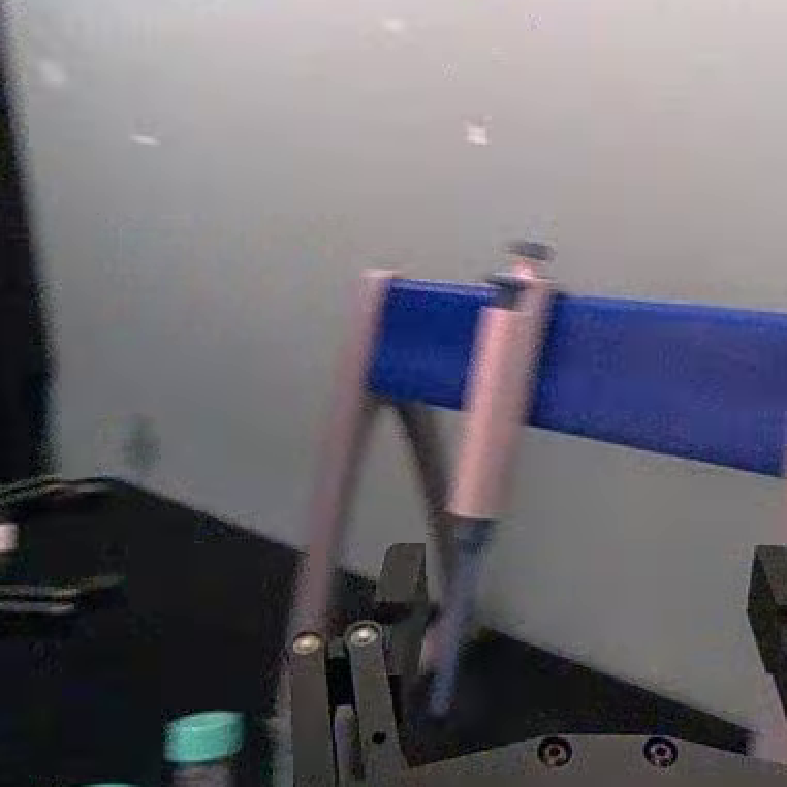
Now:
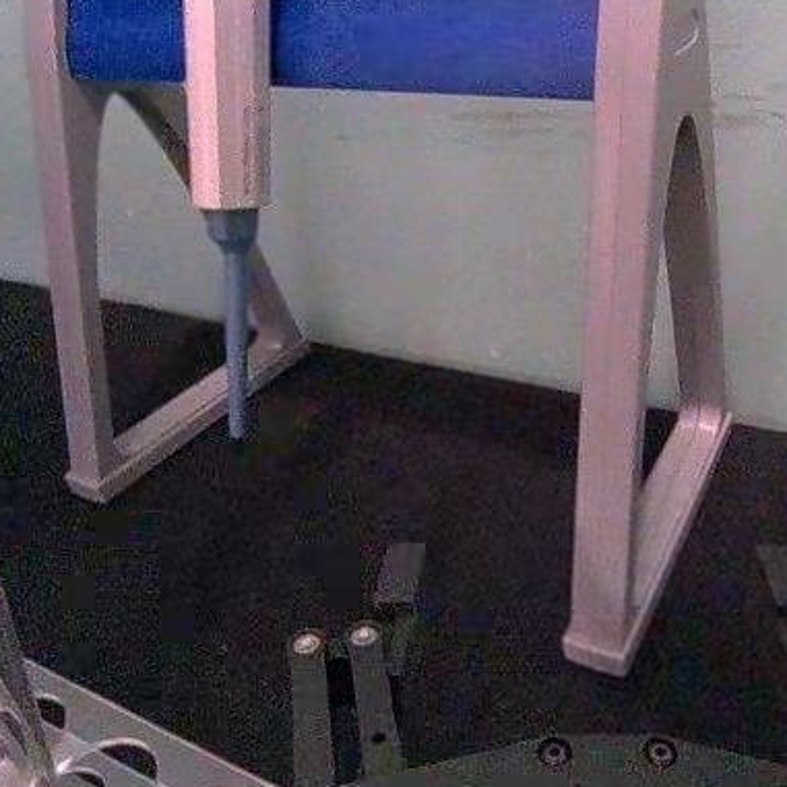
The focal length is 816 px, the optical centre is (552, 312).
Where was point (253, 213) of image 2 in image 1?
[491, 524]
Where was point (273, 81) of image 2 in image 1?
[529, 423]
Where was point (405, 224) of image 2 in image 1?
[593, 536]
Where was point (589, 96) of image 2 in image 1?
[779, 472]
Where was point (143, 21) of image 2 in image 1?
[433, 361]
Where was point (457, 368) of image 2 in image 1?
[619, 679]
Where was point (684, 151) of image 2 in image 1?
out of view
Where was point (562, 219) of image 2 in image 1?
[736, 555]
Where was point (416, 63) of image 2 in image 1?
[642, 426]
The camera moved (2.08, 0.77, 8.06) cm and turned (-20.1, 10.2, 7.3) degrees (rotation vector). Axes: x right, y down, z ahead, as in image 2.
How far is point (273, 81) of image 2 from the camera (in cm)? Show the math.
Same point in image 1: (529, 423)
Lens distortion: small
With the camera's turn undone = (529, 423) rotated by (20.1, -10.2, -7.3) degrees = (375, 144)
Shift in x = 375 - 273 = 102 px
Pixels from centre = 375 - 552 = -177 px
Depth = (focal length · move right - pixels from centre · move ahead) / shift = (816 · 2.08 - (-177) · 8.06) / 102 = (1697.28 - (-1426.62)) / 102 = 3123.9 / 102 = 30.6 cm
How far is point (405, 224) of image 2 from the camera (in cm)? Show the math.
Same point in image 1: (593, 536)
Lens distortion: small
With the camera's turn undone = (593, 536) rotated by (20.1, -10.2, -7.3) degrees = (456, 247)
Shift in x = 456 - 405 = 51 px
Pixels from centre = 456 - 552 = -96 px
Depth = (focal length · move right - pixels from centre · move ahead) / shift = (816 · 2.08 - (-96) · 8.06) / 51 = (1697.28 - (-773.76)) / 51 = 2471.04 / 51 = 48.5 cm
